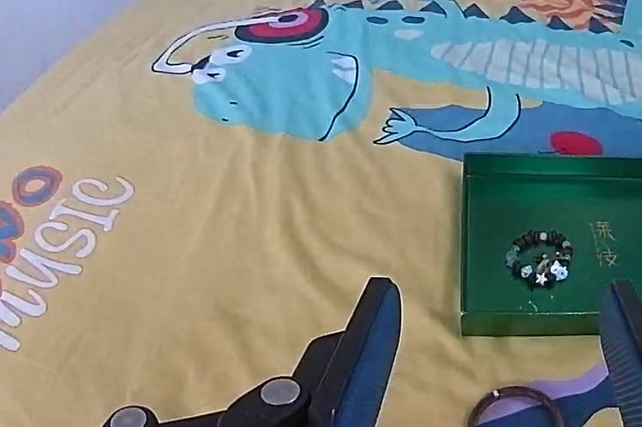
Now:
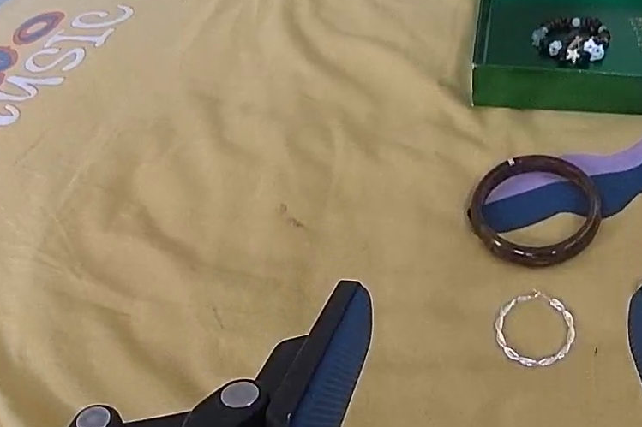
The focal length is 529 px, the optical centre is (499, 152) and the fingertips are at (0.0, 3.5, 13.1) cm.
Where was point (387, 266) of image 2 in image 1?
out of view
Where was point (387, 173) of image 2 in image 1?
[399, 403]
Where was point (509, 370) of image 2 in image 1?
out of view
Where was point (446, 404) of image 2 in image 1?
out of view
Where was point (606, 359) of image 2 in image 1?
out of view
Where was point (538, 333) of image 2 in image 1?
out of view
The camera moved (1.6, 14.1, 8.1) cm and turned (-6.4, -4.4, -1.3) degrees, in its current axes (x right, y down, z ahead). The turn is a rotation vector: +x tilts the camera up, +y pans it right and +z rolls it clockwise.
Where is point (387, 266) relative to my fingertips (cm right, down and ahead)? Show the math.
Same point in image 1: out of view, so can't triangulate
Depth by eye ≈ 27.5 cm
Right of the camera ≈ -6.1 cm
Down from the camera ≈ 6.1 cm
From the fingertips = (right, down, depth) − fingertips = (-6.1, 6.1, 27.5) − (0.0, 3.5, 13.1) = (-6.1, 2.6, 14.4) cm
Between the fingers? no
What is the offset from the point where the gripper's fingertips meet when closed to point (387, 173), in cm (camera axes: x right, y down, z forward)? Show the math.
Same point in image 1: (399, 403)
Lens distortion: too large to triangulate
Depth by eye ≈ 32.6 cm
Right of the camera = (x − centre x) × depth ÷ focal length = (387 − 499) × 32.6 ÷ 529 = -6.9 cm
Down from the camera = (y − centre y) × depth ÷ focal length = (173 − 152) × 32.6 ÷ 529 = 1.3 cm
From the fingertips = (right, down, depth) − fingertips = (-6.9, 1.3, 32.6) − (0.0, 3.5, 13.1) = (-6.9, -2.2, 19.5) cm
Between the fingers? no
